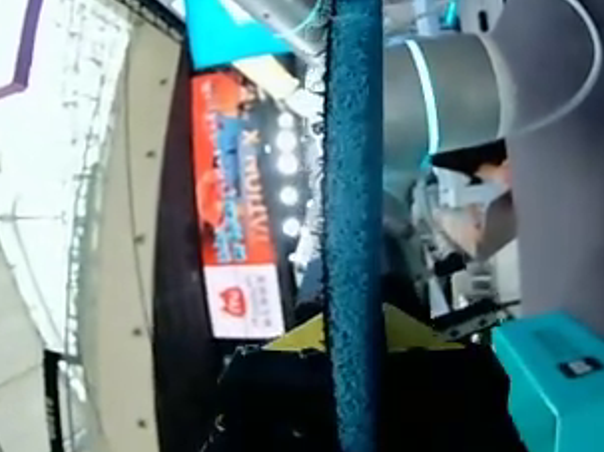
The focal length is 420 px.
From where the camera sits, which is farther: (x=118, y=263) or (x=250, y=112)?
(x=250, y=112)

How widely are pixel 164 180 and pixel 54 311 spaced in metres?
2.47

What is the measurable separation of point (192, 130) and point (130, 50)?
154.0 cm

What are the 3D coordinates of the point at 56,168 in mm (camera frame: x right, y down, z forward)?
(-3114, -565, 4653)

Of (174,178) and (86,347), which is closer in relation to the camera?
(86,347)

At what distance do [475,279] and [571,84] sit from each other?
7.120 ft

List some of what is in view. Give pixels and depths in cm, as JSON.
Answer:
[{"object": "insole", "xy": [353, 116], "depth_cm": 6.2}]

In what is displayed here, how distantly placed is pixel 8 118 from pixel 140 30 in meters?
2.45

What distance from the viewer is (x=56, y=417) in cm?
469.3

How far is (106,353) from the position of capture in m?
5.26

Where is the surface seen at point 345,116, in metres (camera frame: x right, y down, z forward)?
(0.007, -0.016, 0.062)

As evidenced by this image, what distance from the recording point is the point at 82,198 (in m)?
5.08

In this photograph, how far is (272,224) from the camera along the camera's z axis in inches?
244.80

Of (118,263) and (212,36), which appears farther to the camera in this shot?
(118,263)

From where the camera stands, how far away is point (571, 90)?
1.712 ft

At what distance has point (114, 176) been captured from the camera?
17.465 feet

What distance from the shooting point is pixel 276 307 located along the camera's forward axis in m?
6.40

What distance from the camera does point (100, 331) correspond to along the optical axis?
525.6 centimetres
